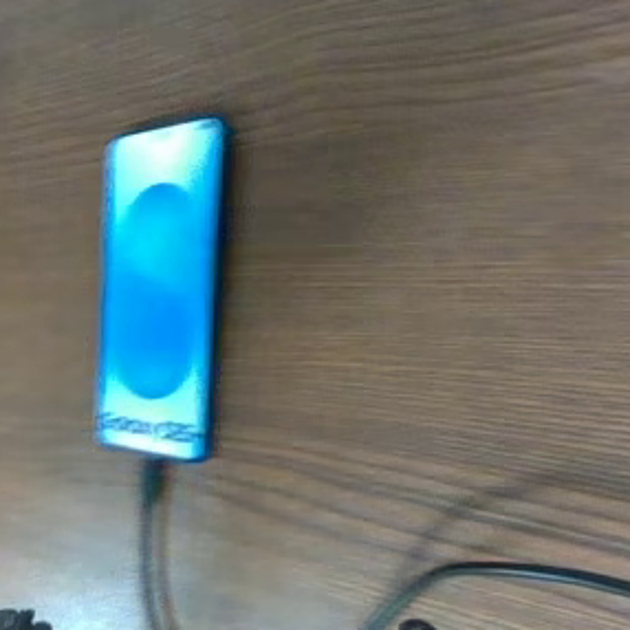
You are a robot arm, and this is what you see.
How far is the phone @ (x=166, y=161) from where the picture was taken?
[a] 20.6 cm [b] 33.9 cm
[b]
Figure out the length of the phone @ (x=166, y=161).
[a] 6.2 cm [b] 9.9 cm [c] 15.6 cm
[c]
